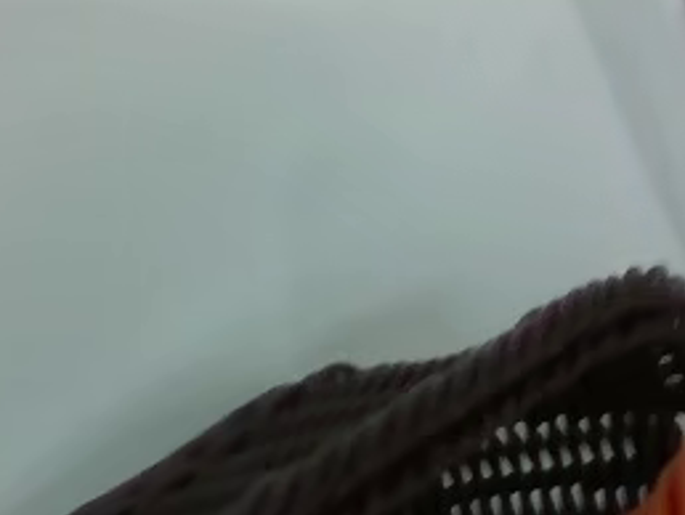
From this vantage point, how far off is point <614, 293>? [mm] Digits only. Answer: 347
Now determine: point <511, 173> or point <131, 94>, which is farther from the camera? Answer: point <511, 173>
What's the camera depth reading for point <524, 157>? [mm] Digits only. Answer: 511
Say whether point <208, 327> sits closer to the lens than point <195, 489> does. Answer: no
